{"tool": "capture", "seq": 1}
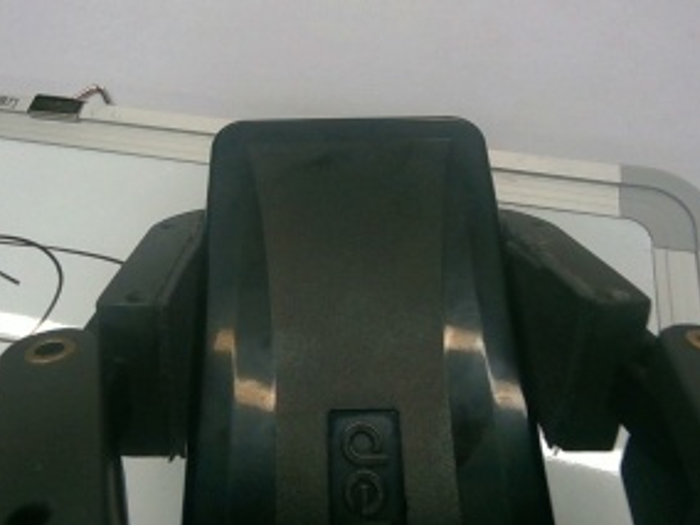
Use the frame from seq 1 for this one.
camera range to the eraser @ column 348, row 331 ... 0.077 m.
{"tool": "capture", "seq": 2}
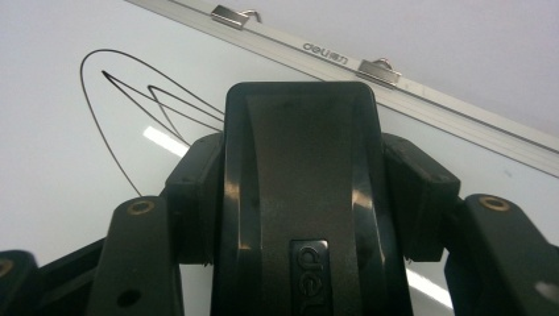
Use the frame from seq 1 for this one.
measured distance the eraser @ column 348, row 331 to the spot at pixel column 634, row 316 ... 0.037 m.
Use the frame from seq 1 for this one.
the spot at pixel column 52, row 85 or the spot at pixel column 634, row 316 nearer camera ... The spot at pixel column 634, row 316.
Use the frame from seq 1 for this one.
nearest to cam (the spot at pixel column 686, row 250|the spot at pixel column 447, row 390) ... The spot at pixel column 447, row 390.
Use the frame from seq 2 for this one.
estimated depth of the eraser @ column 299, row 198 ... 0.077 m.
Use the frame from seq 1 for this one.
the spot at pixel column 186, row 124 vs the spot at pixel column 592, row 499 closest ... The spot at pixel column 592, row 499.
